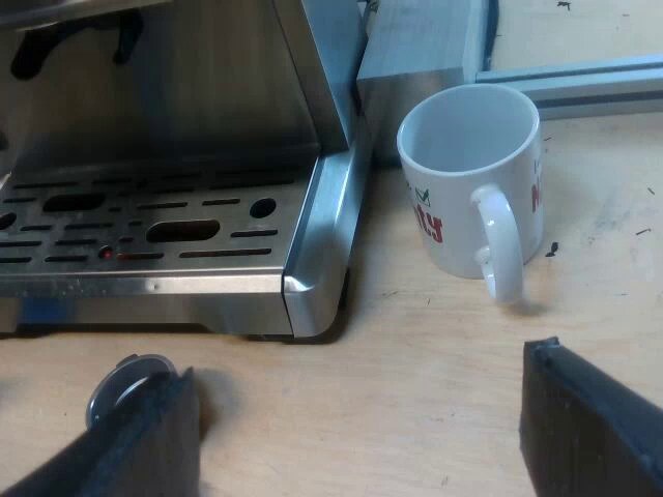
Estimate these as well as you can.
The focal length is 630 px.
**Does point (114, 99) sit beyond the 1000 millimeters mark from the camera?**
no

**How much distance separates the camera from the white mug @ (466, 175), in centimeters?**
The white mug @ (466, 175) sits about 34.3 centimeters away.

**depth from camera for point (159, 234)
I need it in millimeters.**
It's 444 millimeters away.

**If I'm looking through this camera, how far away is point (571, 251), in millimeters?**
Estimated at 408 millimeters.

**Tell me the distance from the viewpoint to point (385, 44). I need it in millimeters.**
Estimated at 476 millimeters.

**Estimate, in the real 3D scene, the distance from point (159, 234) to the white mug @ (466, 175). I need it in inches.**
Around 8.7 inches, point to point.

